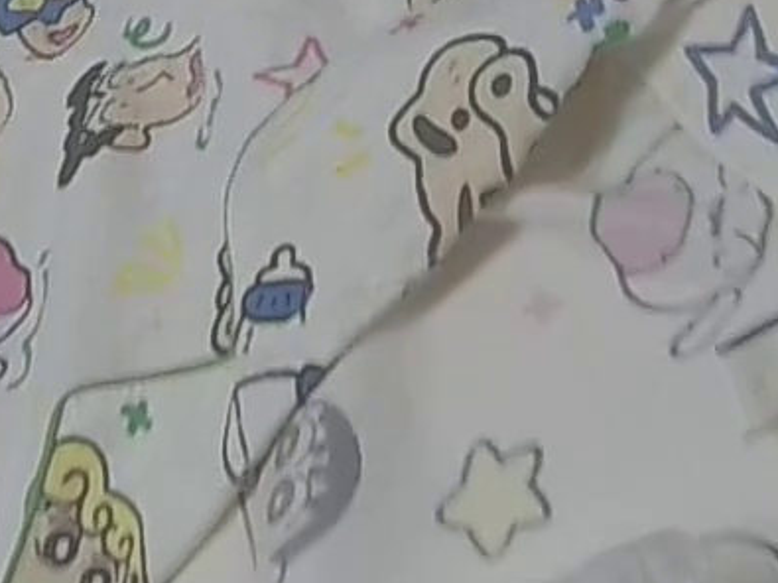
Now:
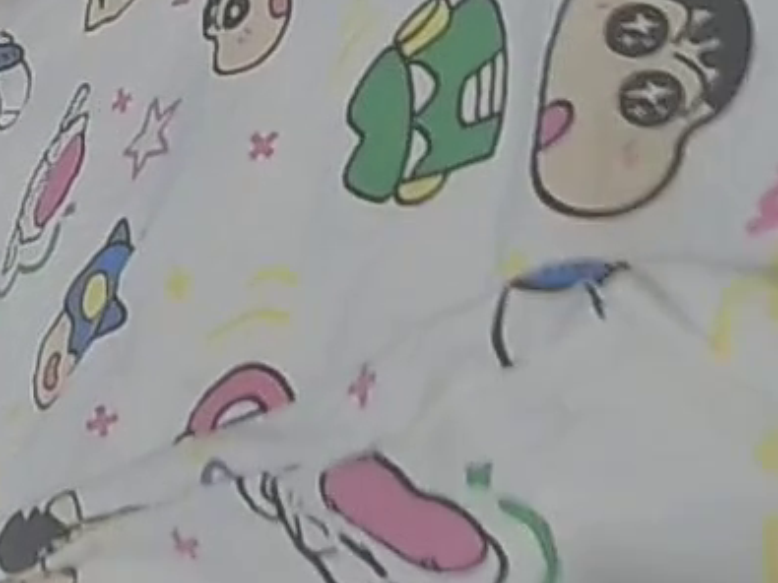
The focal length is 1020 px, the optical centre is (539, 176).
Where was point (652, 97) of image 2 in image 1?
out of view
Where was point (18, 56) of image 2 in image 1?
out of view
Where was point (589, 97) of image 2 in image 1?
out of view
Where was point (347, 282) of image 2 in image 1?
out of view
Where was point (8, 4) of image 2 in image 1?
out of view
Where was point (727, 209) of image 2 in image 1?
out of view
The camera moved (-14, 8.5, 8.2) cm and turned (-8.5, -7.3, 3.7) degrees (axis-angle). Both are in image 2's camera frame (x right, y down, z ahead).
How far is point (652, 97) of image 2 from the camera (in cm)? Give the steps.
Match in image 1: out of view, so can't triangulate
Estimated depth ≈ 17.6 cm
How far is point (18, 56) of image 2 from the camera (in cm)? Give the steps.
Match in image 1: out of view, so can't triangulate
Estimated depth ≈ 33.8 cm
